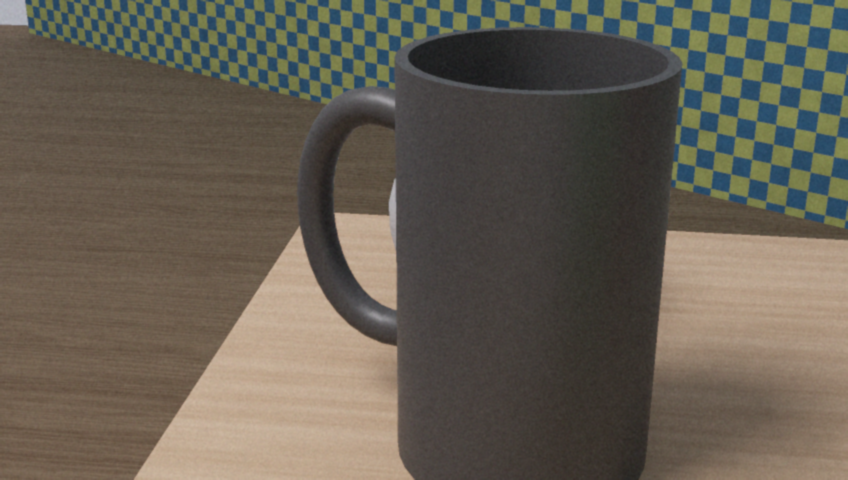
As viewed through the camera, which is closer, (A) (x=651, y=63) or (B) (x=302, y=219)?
(A) (x=651, y=63)

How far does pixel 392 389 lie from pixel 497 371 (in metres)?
0.08

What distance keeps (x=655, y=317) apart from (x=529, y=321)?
38mm

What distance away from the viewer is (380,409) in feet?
1.04

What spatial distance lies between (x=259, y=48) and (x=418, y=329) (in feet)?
12.53

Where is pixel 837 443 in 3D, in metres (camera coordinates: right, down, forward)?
(0.111, 0.055, 0.302)

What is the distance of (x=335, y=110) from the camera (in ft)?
0.95

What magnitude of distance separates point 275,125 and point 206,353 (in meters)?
1.54

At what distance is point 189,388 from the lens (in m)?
2.07

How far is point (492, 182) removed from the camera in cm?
24.0

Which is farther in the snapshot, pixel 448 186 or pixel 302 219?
pixel 302 219

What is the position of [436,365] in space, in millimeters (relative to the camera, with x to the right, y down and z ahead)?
(3, 30, 266)

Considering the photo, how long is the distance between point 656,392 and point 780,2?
103.01 inches

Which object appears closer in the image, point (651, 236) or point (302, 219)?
point (651, 236)

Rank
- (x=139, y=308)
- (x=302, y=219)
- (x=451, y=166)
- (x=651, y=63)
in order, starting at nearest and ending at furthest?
(x=451, y=166)
(x=651, y=63)
(x=302, y=219)
(x=139, y=308)

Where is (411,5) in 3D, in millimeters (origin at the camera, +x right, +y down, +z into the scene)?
(-39, -727, 3478)

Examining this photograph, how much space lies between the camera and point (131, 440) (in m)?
1.91

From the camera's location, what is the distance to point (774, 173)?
113.42 inches

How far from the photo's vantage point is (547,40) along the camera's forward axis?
0.950ft

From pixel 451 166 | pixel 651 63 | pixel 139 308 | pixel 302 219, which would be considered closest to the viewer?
pixel 451 166

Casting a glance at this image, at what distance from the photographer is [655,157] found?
0.25 m

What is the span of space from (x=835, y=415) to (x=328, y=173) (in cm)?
15.7

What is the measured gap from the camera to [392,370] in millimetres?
339
